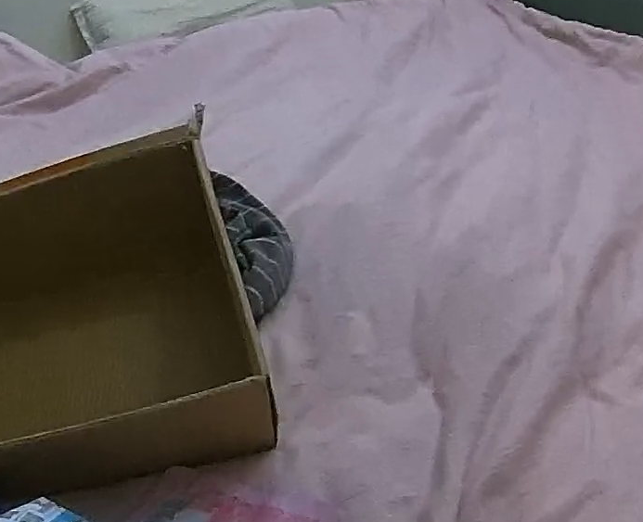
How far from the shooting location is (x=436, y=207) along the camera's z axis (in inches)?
20.54

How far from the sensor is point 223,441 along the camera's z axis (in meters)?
0.30

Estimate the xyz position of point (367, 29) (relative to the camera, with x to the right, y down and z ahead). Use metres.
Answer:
(0.120, -0.472, 1.105)

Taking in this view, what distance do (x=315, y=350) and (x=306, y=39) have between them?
885mm

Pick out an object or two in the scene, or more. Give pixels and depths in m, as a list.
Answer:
- grey striped cloth [262, 246]: 0.447 m
- pink bed cover [545, 250]: 0.447 m

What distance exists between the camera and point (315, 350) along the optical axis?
39.1 cm

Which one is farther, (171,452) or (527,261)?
(527,261)

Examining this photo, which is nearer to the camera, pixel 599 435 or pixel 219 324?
pixel 599 435

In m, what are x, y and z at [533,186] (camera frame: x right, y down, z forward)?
(0.213, -0.082, 0.543)

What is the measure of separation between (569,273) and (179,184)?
294 millimetres

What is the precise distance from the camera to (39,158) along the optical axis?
2.756ft

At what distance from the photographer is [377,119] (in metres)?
0.71

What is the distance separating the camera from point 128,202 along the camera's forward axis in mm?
385

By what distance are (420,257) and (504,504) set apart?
0.739 ft

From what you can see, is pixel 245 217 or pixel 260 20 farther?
pixel 260 20

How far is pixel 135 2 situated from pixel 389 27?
0.86m

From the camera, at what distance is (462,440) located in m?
0.30

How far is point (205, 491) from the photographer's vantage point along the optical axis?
29.8 cm
